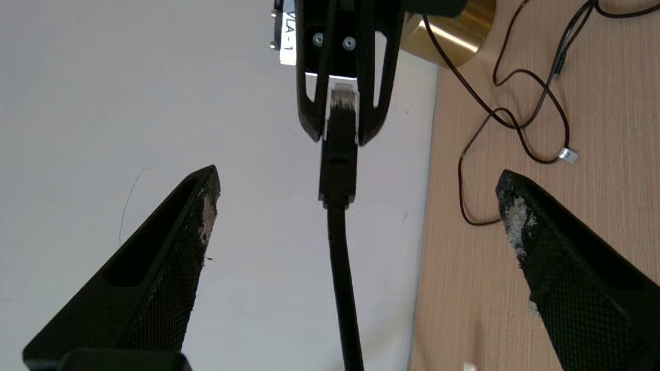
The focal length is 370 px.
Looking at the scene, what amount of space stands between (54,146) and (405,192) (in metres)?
0.439

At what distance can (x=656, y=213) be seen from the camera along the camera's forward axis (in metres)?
0.283

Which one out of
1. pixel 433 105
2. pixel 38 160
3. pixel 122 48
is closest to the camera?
pixel 38 160

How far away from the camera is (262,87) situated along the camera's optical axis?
1.605 ft

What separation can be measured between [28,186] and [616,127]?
57.4cm

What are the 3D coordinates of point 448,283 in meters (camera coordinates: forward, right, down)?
(0.466, 0.152, 0.126)

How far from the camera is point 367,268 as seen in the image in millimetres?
499

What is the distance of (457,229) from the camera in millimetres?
476

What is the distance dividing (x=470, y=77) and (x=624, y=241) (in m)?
0.309

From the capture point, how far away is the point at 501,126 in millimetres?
454

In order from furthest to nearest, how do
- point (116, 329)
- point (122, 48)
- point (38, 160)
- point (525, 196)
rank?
point (122, 48)
point (38, 160)
point (525, 196)
point (116, 329)

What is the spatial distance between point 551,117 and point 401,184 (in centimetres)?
21.2

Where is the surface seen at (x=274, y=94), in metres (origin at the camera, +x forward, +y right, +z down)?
(0.493, -0.073, -0.121)

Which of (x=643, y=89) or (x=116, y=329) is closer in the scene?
(x=116, y=329)

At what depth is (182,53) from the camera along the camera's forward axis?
1.510 ft

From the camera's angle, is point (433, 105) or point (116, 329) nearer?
point (116, 329)

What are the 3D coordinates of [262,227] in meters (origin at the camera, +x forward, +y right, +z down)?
(0.453, -0.083, 0.053)

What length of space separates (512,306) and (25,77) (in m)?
0.572

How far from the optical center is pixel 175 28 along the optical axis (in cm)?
46.3

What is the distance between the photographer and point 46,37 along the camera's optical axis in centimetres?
41.2

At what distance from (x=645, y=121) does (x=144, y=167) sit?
0.489m

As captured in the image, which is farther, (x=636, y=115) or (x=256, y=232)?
(x=256, y=232)

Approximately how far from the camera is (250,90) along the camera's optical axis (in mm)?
483
